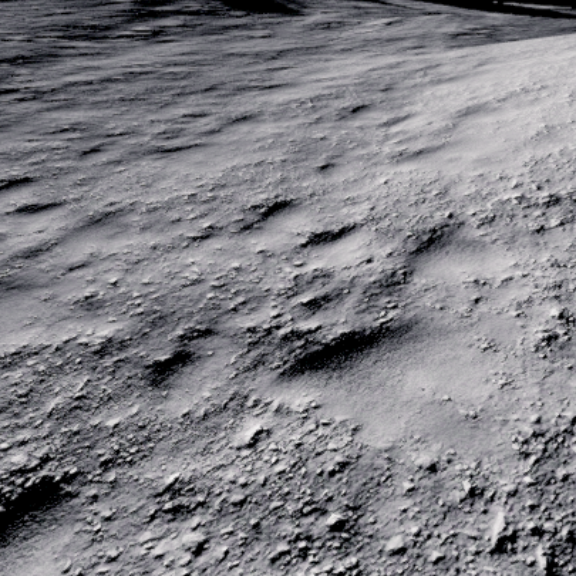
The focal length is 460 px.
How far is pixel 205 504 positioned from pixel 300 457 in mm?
626

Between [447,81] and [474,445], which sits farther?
[447,81]

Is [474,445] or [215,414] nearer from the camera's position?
[474,445]

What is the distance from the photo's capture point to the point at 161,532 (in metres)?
2.57

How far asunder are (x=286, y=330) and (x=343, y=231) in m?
1.74

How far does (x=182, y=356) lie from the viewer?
3.83 meters

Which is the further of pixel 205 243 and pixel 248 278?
pixel 205 243

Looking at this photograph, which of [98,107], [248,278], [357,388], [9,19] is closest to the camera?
[357,388]

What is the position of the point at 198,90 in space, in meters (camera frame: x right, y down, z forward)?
(-1.94, -4.40, 11.31)

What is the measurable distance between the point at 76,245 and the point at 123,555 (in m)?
4.00

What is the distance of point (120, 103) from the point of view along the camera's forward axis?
420 inches

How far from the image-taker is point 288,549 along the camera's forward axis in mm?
2317

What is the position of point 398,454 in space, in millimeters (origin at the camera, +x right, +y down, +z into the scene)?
(675, 1014, 2599)

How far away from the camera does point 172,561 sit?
2409mm

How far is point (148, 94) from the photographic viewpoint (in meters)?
11.1

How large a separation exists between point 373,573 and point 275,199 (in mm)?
4758

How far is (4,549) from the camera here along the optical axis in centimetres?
264

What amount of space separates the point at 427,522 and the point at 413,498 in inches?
6.0

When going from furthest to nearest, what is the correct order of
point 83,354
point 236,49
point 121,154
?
point 236,49
point 121,154
point 83,354

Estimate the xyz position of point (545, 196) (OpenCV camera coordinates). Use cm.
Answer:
(275, -96, 471)

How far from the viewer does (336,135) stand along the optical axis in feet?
25.7

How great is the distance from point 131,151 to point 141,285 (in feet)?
14.0

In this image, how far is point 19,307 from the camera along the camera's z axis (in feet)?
15.4
